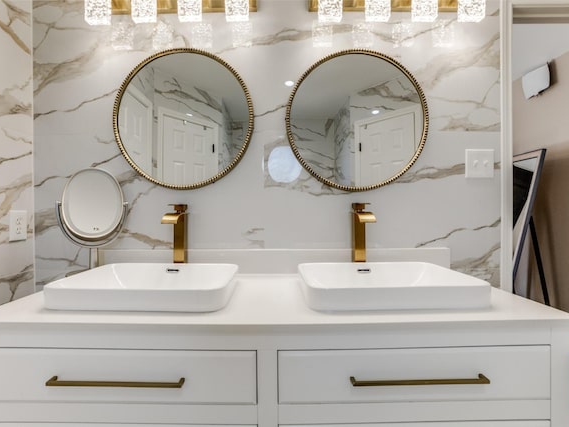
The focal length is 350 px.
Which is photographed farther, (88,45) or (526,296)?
(526,296)

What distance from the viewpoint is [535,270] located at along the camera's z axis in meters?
2.94

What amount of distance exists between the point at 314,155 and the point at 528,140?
2.54 metres

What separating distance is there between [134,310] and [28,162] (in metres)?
0.91

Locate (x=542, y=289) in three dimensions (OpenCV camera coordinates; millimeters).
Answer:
(1956, 577, 2703)

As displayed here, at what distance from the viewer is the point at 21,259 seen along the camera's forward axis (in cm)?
133

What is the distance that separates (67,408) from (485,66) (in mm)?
1861

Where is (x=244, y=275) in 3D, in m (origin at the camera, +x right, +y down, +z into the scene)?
(-0.16, 0.25, 1.41)

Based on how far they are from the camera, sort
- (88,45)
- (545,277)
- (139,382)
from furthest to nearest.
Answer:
(545,277) > (88,45) > (139,382)

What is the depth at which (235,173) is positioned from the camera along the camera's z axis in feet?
4.70

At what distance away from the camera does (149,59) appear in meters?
1.41

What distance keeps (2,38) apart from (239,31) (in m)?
0.88

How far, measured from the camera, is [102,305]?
3.04 feet

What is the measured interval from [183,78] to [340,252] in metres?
0.97

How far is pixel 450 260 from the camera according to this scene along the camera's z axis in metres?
1.45

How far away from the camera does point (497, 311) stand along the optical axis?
97cm

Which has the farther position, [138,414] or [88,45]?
[88,45]

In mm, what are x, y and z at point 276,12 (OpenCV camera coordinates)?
(-34, -829, 1429)

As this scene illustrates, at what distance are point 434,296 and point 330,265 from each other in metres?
0.44

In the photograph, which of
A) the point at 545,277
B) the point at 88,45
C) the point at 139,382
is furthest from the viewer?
the point at 545,277

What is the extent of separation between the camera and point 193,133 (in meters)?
1.42

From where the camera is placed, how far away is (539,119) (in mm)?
2874

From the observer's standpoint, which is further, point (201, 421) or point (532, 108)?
point (532, 108)
